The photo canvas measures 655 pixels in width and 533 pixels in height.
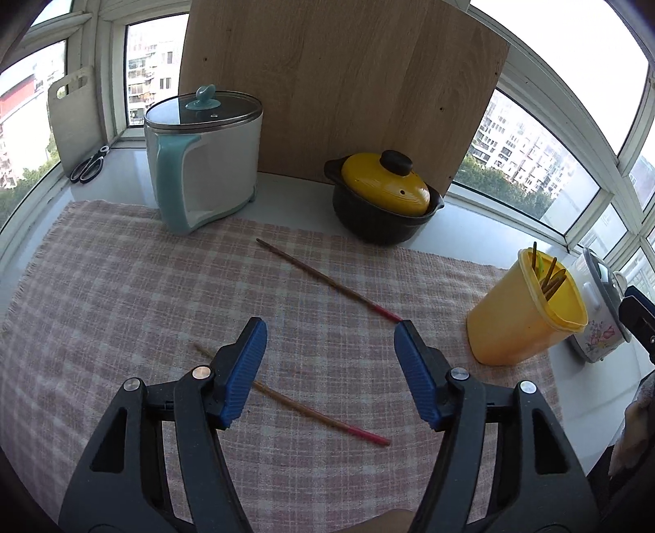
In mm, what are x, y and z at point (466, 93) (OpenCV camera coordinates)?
(248, -296, 330)

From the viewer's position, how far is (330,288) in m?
0.31

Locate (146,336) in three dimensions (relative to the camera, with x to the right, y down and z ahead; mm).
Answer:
(-195, 83, 211)

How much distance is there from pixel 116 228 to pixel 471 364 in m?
0.55

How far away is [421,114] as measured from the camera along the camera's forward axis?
36.9cm

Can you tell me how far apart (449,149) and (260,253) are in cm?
39.2

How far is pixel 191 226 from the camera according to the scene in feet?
0.95

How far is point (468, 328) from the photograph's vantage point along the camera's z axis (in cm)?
31.7

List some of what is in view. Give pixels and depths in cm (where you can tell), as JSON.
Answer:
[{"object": "wooden board", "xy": [340, 82], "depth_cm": 33.6}, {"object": "checked cloth", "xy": [123, 287], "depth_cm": 23.3}, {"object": "cutting board", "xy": [74, 119]}, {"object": "yellow lid", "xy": [383, 201], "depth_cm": 32.5}]

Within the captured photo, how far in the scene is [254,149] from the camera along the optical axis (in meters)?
0.32

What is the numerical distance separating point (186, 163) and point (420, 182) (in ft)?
1.09

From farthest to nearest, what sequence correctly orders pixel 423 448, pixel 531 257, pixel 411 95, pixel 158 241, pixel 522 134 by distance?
pixel 522 134 → pixel 411 95 → pixel 158 241 → pixel 531 257 → pixel 423 448

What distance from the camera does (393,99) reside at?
0.35m

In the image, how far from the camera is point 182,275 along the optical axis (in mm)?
271

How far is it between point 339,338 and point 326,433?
107 mm

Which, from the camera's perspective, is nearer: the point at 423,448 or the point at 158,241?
the point at 423,448

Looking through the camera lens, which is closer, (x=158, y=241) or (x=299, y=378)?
(x=299, y=378)

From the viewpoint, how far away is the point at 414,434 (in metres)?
0.21
